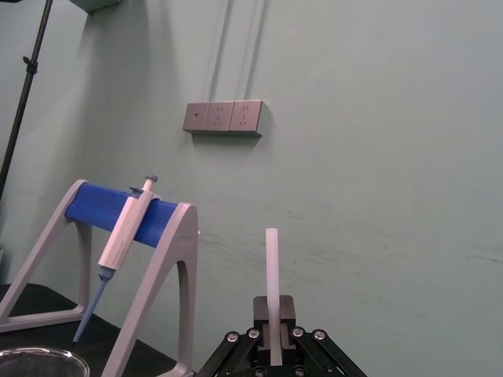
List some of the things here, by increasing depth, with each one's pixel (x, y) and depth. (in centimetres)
blue and white pipette stand: [171, 229]; 41.6 cm
white pipette: [134, 209]; 44.1 cm
pink wall socket: [245, 117]; 82.8 cm
pink wall socket: [218, 116]; 87.9 cm
pink wall socket: [195, 118]; 92.4 cm

